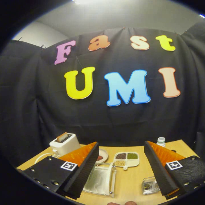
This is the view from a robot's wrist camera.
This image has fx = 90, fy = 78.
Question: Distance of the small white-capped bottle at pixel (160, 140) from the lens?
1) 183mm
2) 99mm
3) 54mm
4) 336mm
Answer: 4

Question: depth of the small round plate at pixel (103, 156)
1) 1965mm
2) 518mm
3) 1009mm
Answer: 2

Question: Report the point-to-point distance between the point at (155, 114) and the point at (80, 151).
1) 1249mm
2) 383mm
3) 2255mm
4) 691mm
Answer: 4

